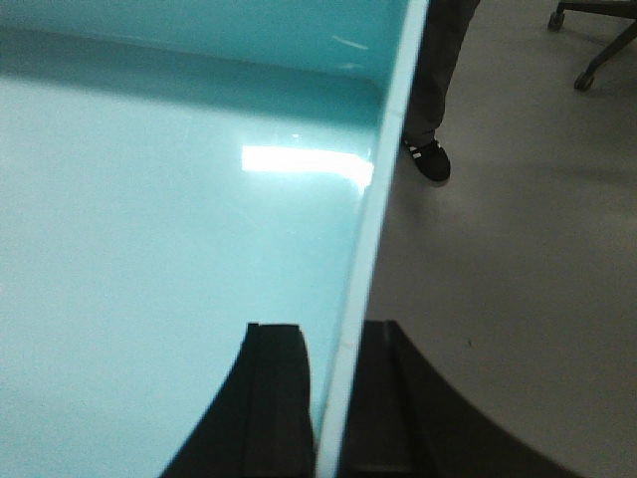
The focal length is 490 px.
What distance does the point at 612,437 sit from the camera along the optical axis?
118.2 centimetres

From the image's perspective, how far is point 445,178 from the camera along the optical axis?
1.408 meters

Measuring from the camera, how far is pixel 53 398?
186mm

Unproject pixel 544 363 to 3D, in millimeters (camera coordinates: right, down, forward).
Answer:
(558, 348, 1221)

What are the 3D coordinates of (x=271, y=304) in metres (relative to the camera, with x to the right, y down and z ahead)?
(-0.016, 0.028, 0.170)

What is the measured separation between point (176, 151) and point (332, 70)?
8.1 cm

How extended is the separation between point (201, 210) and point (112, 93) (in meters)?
0.059

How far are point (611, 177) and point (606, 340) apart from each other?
0.461 metres

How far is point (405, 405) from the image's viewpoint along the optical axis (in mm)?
81

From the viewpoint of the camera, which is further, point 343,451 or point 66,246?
point 66,246

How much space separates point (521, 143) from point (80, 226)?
4.841 feet

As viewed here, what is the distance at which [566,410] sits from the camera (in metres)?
1.185

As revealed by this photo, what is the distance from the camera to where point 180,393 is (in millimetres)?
180

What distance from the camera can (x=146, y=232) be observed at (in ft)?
0.649

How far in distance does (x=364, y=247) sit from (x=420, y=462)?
0.062 meters

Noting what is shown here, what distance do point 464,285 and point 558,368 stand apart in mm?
295

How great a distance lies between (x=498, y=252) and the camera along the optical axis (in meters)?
1.304

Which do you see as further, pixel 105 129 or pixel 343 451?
pixel 105 129

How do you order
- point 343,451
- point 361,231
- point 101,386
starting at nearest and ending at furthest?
point 343,451, point 361,231, point 101,386

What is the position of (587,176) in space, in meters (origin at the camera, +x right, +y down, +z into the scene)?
(0.763, -0.130, 1.404)

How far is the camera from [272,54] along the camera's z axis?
8.67 inches

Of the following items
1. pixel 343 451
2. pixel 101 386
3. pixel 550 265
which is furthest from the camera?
pixel 550 265

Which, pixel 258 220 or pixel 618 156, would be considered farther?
pixel 618 156
